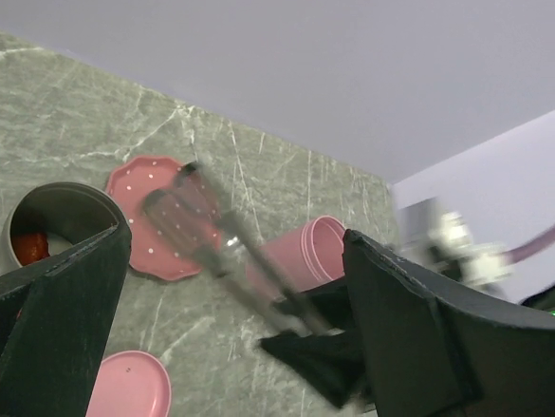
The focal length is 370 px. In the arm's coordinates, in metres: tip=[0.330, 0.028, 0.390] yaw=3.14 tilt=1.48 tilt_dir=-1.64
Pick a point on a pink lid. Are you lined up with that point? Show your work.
Pink lid: at (132, 388)
Going straight down, the gripper lands at: (34, 355)
Gap right in the picture ≈ 0.112 m
Gap up in the picture ≈ -0.024 m
Picture right, in the arm's axes = (cos(yaw), sin(yaw)) = (cos(3.14), sin(3.14)) = (-1.000, 0.002)
Picture up, in the arm's axes = (-sin(yaw), cos(yaw)) = (-0.002, -1.000)
Move = gap right · picture right + gap up · picture up = 0.112 · (-1.000, 0.002) + (-0.024) · (-0.002, -1.000) = (-0.112, 0.024) m
Goal = tip + move = (0.330, 0.028) + (-0.112, 0.024) = (0.218, 0.052) m
Length of the move = √((-0.112)² + 0.024²) = 0.115 m
Lined up (within 0.02 m)? 0.115 ≥ 0.02, so no
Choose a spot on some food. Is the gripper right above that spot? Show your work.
Food: at (30, 248)
Going straight down, the gripper lands at: (34, 355)
Gap right in the picture ≈ -0.043 m
Gap up in the picture ≈ 0.102 m
Picture right, in the arm's axes = (cos(yaw), sin(yaw)) = (cos(3.14), sin(3.14)) = (-1.000, 0.002)
Picture up, in the arm's axes = (-sin(yaw), cos(yaw)) = (-0.002, -1.000)
Move = gap right · picture right + gap up · picture up = -0.043 · (-1.000, 0.002) + 0.102 · (-0.002, -1.000) = (0.043, -0.102) m
Goal = tip + move = (0.330, 0.028) + (0.043, -0.102) = (0.373, -0.074) m
Length of the move = √(0.043² + (-0.102)²) = 0.111 m
Lined up (within 0.02 m)? 0.111 ≥ 0.02, so no
